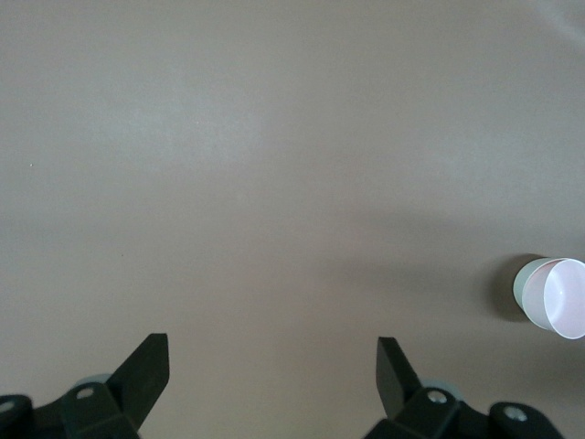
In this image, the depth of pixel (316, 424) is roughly 63 cm.
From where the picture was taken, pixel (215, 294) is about 60 cm away.
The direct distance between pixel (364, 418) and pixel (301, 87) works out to 58 cm.
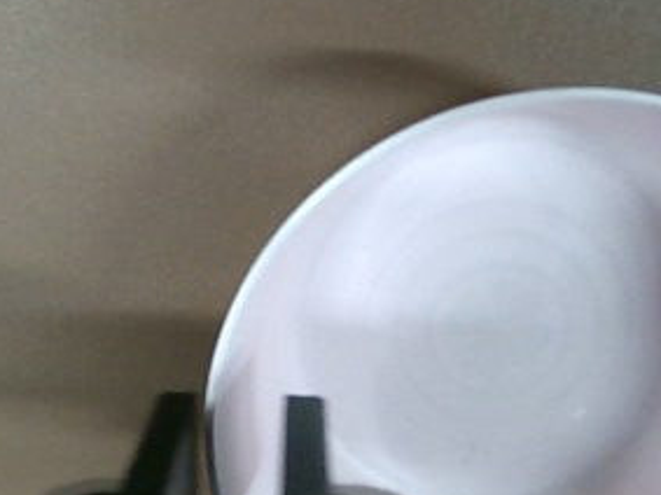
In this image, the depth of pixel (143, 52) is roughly 18 cm.
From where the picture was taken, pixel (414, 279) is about 18 cm away.
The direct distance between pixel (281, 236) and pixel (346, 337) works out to 5 cm.
